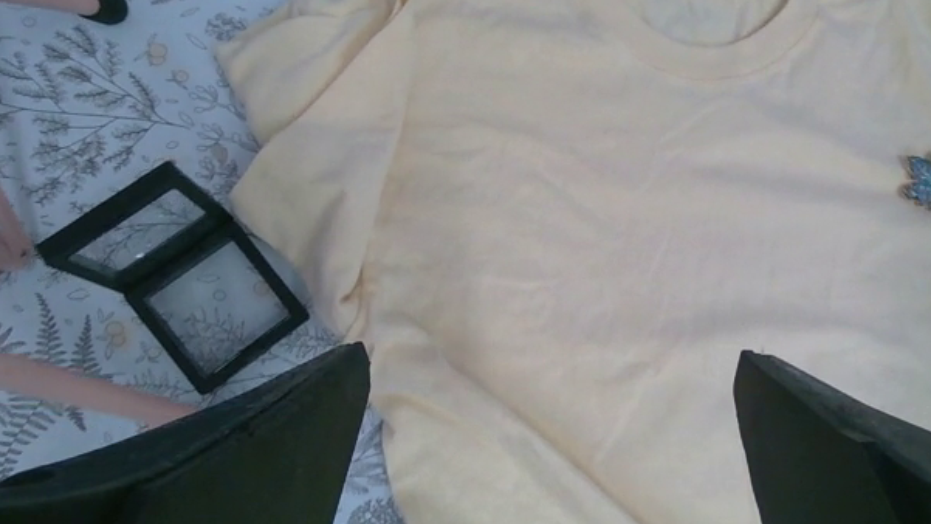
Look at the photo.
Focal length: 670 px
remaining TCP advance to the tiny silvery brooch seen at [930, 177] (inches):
10
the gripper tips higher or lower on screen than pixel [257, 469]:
higher
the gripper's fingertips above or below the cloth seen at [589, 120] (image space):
below
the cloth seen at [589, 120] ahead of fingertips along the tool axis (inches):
10
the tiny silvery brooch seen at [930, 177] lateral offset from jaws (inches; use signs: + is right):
10
